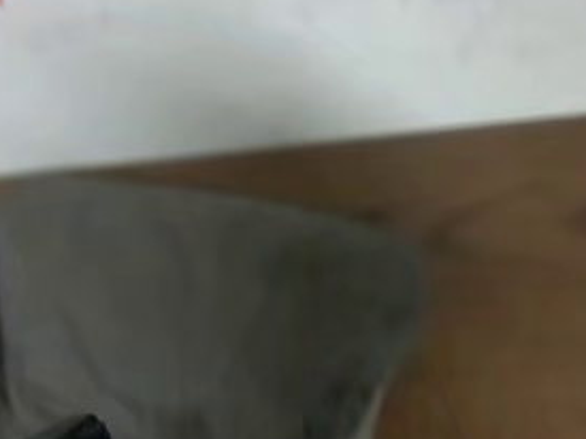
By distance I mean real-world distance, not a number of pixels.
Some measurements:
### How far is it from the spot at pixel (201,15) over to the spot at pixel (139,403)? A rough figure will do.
24 cm

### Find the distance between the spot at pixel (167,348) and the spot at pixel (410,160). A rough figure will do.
24 cm

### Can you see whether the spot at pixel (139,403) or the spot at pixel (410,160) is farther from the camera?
the spot at pixel (410,160)

